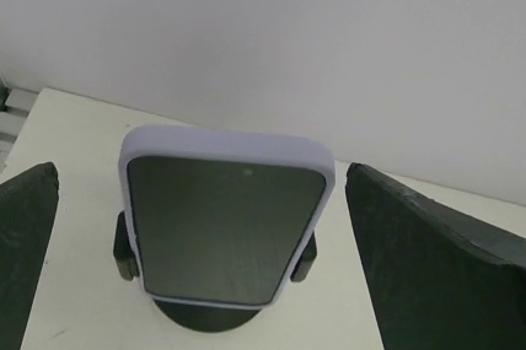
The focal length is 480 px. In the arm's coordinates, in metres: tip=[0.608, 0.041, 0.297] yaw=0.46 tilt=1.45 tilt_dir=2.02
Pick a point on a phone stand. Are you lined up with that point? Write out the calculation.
Phone stand: pixel (207, 315)
Going straight down, the gripper lands at: (186, 271)
Gap right in the image ~ 0.023 m
Gap up in the image ~ 0.008 m, ignoring height (the point only appears below the landing spot because of the viewpoint)
Image right, in the arm's axes = (cos(yaw), sin(yaw)) = (cos(0.46), sin(0.46)) = (0.896, 0.444)
Image up, in the arm's axes = (-sin(yaw), cos(yaw)) = (-0.444, 0.896)
Move = gap right * image right + gap up * image up = 0.023 * (0.896, 0.444) + 0.008 * (-0.444, 0.896) = (0.017, 0.017) m
Target = tip + move = (0.608, 0.041) + (0.017, 0.017) = (0.625, 0.058) m
Distance to move = sqrt(0.017**2 + 0.017**2) = 0.024 m
Lined up (within 0.02 m)? 0.024 >= 0.02, so no
